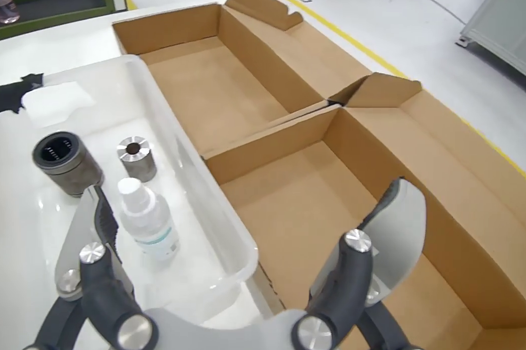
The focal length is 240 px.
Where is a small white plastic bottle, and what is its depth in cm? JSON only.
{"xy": [152, 220], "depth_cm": 19.0}
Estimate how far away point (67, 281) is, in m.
0.080
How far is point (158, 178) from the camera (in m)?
0.327
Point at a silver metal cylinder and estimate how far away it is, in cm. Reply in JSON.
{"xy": [135, 157], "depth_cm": 28.1}
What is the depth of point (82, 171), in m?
0.273
